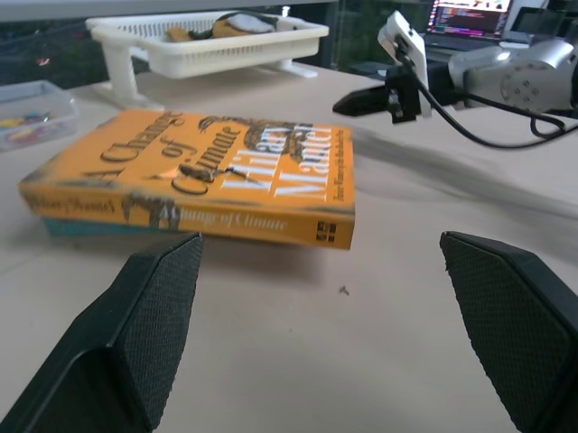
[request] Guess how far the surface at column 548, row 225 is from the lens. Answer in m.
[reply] Depth: 0.330 m.
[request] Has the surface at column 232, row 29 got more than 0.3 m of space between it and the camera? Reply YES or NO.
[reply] YES
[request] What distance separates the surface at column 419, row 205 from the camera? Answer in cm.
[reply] That's 34.8 cm.
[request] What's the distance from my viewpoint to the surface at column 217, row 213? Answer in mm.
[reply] About 232 mm from the camera.
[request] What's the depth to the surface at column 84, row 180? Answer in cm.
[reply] It's about 24.5 cm away.
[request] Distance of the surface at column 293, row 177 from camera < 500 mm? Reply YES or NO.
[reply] YES
